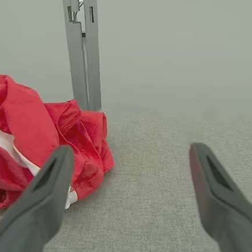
### Which one is less deep in the scene, the spot at column 133, row 69 or the spot at column 133, row 202? Reply in plain English.
The spot at column 133, row 202, I think.

### So how far away from us is the spot at column 177, row 246 in this picture, in metres? Reply in plain English.
That's 0.239 metres.

### What's the z-distance of the spot at column 213, row 8 from the camera, in metres? Reply in plain English.
Approximately 0.666 metres.

### What distance separates the spot at column 213, row 223 from the camera, in metres? Reply in plain English.
Somewhere near 0.085 metres.

### what's the real distance the spot at column 0, row 115 to the spot at column 133, row 202
Give it in metres. Reply in plain English.
My estimate is 0.152 metres.

### If I'm looking through this camera, how far away is the spot at column 0, row 115, in metres? Reply in plain English.
That's 0.269 metres.

